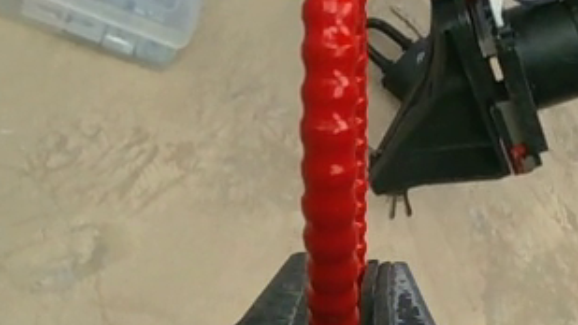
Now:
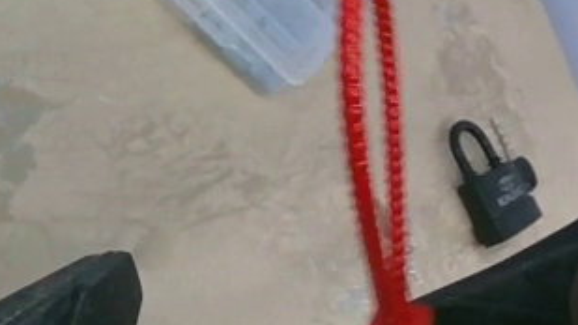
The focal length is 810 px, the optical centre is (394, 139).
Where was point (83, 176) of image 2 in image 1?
[17, 206]
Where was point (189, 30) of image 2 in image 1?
[64, 39]
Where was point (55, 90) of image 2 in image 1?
out of view
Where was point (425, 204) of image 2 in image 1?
hidden
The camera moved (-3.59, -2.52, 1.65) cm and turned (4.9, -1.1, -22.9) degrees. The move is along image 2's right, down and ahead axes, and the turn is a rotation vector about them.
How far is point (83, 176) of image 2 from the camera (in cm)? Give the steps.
Match in image 1: (17, 206)
Lens distortion: small
Corrected for the turn = (17, 206) rotated by (-4.9, 1.1, 22.9) degrees = (24, 125)
Shift in x = 24 − 83 = -59 px
Pixels from centre = 24 − 394 = -370 px
Depth = (focal length × move right − pixels from centre × move ahead) / shift = (810 × (-3.59) − (-370) × 1.65) / (-59) = (-2907.9 − (-610.5)) / (-59) = -2297.4 / (-59) = 38.9 cm
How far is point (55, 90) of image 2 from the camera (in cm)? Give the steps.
Match in image 1: out of view, so can't triangulate
Depth by eye ≈ 38.8 cm
